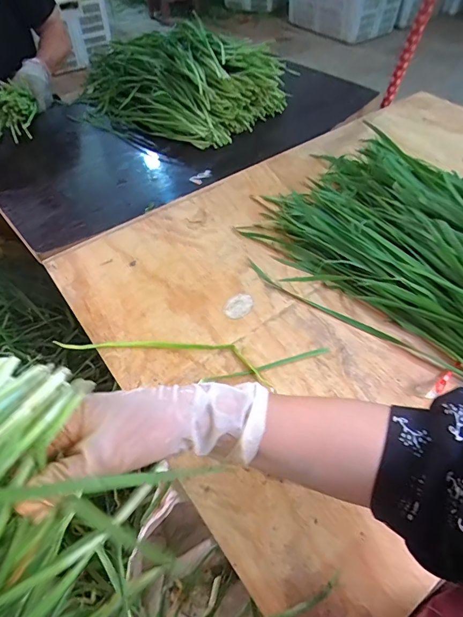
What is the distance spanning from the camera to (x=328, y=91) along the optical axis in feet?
3.448

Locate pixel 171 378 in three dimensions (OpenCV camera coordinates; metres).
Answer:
(-0.071, 0.083, 0.474)

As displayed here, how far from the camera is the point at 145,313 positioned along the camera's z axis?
538mm

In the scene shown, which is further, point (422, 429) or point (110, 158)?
point (110, 158)

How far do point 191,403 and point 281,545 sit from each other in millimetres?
205

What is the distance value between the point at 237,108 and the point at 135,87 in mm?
260

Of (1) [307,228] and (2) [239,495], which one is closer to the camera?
(2) [239,495]

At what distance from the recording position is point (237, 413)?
0.871 feet

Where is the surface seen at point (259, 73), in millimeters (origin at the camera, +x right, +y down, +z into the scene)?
(61, -509, 861)

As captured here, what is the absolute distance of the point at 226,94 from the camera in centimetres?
81.0

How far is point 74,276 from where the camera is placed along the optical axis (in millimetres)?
591

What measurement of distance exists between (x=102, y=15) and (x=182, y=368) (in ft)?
8.772

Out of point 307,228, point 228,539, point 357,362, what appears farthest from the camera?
point 307,228

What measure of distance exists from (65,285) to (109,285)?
0.217 feet

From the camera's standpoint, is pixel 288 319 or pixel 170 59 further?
pixel 170 59

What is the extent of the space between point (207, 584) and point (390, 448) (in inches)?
10.56

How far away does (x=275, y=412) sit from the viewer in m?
0.278

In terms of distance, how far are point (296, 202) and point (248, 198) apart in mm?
87

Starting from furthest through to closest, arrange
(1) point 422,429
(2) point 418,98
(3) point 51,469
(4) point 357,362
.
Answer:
(2) point 418,98 > (4) point 357,362 > (1) point 422,429 > (3) point 51,469

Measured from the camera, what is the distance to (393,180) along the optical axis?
0.610 metres

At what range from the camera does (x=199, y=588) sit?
1.341 ft

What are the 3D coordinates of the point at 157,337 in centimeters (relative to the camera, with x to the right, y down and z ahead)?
(-9.6, 3.7, 51.7)

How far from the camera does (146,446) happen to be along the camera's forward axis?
24.6 centimetres
